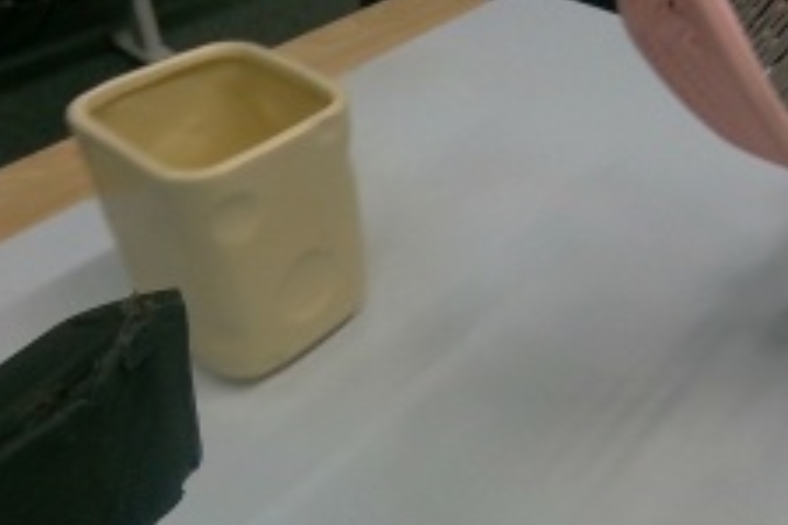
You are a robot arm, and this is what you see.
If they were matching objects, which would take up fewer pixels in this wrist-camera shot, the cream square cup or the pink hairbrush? The cream square cup
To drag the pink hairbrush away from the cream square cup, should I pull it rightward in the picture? Yes
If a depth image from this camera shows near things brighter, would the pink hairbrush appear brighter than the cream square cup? Yes
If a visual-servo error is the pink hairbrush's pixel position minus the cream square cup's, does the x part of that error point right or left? Right
